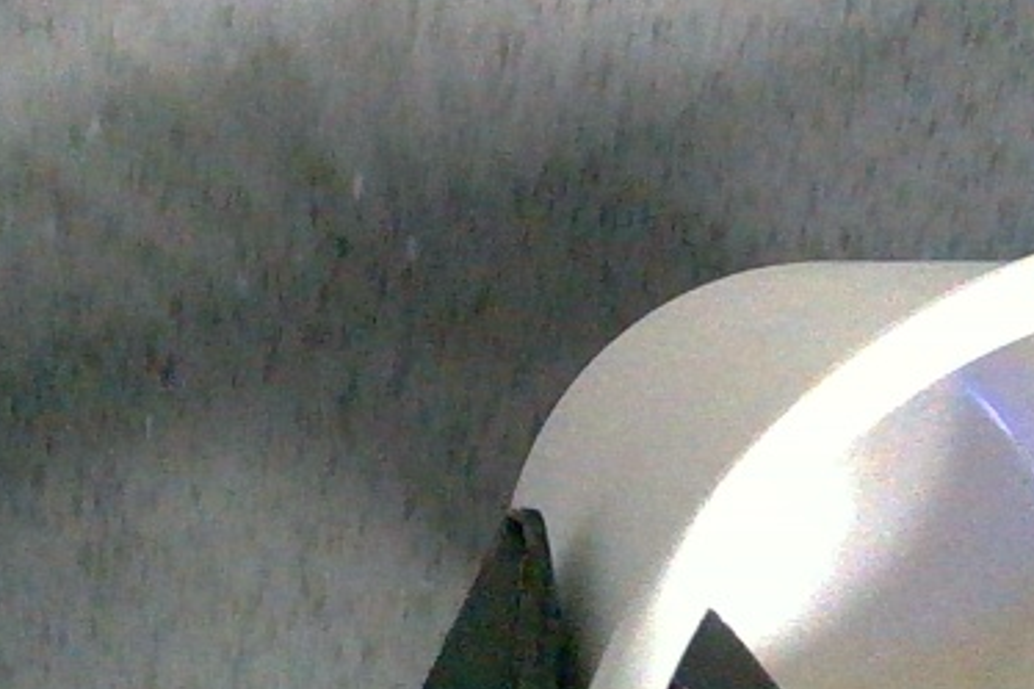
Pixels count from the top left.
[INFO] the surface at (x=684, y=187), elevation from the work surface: 0.0 inches.
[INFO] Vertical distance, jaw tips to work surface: 3.7 inches.
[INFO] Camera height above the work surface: 7.8 inches.
